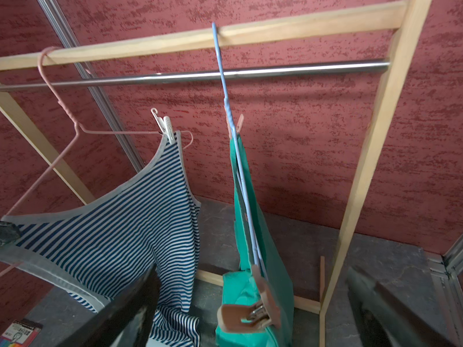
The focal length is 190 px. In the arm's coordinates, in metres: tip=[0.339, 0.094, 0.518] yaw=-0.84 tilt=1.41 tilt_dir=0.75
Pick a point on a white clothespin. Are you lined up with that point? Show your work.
White clothespin: pixel (164, 123)
Where the gripper would land if lowered straight down: (262, 324)
Error right in the image ~ -0.191 m
Error up in the image ~ 0.338 m
Image right, in the arm's axes = (cos(yaw), sin(yaw)) = (cos(-0.84), sin(-0.84)) = (0.667, -0.745)
Image up, in the arm's axes = (-sin(yaw), cos(yaw)) = (0.745, 0.667)
Move = error right * image right + error up * image up = -0.191 * (0.667, -0.745) + 0.338 * (0.745, 0.667) = (0.124, 0.368) m
Target = tip + move = (0.339, 0.094) + (0.124, 0.368) = (0.463, 0.462) m
Length of the move = sqrt(0.124**2 + 0.368**2) = 0.388 m
Lined up (within 0.02 m)? 0.388 >= 0.02, so no
